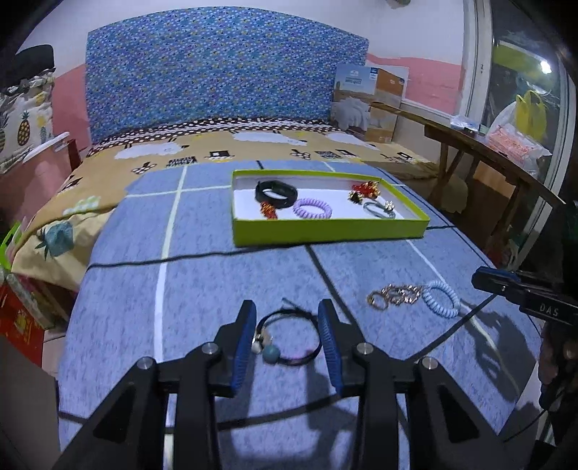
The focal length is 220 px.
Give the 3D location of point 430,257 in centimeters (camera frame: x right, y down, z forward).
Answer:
(20.1, 1.3, 26.3)

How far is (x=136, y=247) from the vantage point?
0.214 m

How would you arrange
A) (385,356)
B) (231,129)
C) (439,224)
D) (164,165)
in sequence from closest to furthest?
(385,356)
(439,224)
(164,165)
(231,129)

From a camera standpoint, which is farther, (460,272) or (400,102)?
(400,102)

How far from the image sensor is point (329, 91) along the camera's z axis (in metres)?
1.314

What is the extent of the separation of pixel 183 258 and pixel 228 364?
0.169 m

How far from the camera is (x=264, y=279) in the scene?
207 millimetres

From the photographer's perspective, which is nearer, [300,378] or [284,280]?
[300,378]

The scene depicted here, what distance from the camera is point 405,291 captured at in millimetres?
209

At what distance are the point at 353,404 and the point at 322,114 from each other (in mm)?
1726

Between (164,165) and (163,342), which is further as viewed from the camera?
(164,165)

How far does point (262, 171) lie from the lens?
340mm

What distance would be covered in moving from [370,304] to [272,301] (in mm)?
91

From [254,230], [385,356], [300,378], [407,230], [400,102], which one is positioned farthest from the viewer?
[400,102]

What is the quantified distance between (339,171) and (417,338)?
39.1 centimetres

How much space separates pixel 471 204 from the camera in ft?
3.141

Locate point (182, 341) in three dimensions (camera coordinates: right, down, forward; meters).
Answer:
(-0.078, 0.070, 0.144)

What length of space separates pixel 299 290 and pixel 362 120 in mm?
1388

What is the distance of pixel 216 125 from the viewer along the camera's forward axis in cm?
110.6

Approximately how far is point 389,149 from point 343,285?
129.4 cm

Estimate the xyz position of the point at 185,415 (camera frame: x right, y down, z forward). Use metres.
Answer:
(-0.028, 0.047, 0.044)

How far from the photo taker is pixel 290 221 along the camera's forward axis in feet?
0.748

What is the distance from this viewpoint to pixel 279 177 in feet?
1.153
